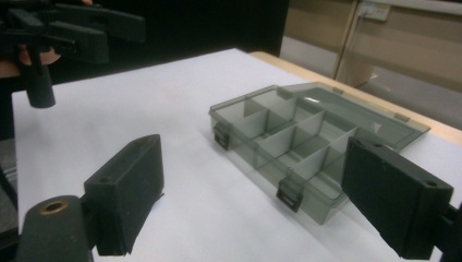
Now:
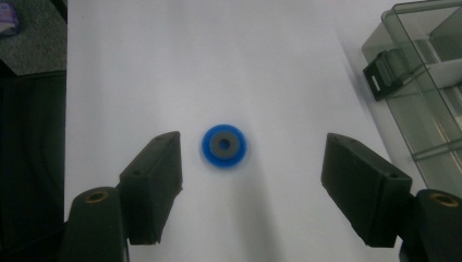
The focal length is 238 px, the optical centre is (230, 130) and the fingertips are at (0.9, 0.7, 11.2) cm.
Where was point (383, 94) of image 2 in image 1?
[225, 145]
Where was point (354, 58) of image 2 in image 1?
[209, 136]
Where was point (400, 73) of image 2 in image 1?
[224, 131]
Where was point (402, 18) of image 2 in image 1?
[219, 111]
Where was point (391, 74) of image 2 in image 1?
[221, 133]
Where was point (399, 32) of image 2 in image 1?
[218, 117]
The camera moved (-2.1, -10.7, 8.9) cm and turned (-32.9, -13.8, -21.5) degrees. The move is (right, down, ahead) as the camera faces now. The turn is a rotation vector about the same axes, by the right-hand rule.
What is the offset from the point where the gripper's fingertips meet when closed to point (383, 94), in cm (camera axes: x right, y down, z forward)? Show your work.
Same point in image 1: (225, 145)
Lens distortion: small
Corrected for the turn = (225, 145) rotated by (32.9, 13.8, 21.5) degrees = (310, 7)
Parallax in y = 7 - 94 = -87 px
Pixels from centre = 7 - 130 = -123 px
Depth = (focal length * move down - pixels from centre * move ahead) / parallax = (238 * (-10.7) - (-123) * 8.9) / (-87) = (-2546.6 - (-1094.7)) / (-87) = -1451.9 / (-87) = 16.7 cm
Right of the camera = (x - centre x) * depth / focal length = (383 - 230) * 16.7 / 238 = 10.7 cm
Down from the camera = (y - centre y) * depth / focal length = (94 - 130) * 16.7 / 238 = -2.5 cm
Offset = (right, down, depth) - fingertips = (10.7, -2.5, 16.7) - (0.9, 0.7, 11.2) = (9.8, -3.2, 5.5) cm
Is that point where the fingertips would close? no
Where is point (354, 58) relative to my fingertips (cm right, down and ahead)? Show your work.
Same point in image 1: (209, 136)
Lens distortion: small
Corrected for the turn = (209, 136) rotated by (32.9, 13.8, 21.5) degrees = (297, -11)
Parallax in y = -11 - 58 = -69 px
Pixels from centre = -11 - 130 = -141 px
Depth = (focal length * move down - pixels from centre * move ahead) / parallax = (238 * (-10.7) - (-141) * 8.9) / (-69) = (-2546.6 - (-1254.9)) / (-69) = -1291.7 / (-69) = 18.7 cm
Right of the camera ~ 9.8 cm
Down from the camera ~ -5.8 cm
Offset = (right, down, depth) - fingertips = (9.8, -5.8, 18.7) - (0.9, 0.7, 11.2) = (8.9, -6.5, 7.5) cm
Is that point where the fingertips would close? no
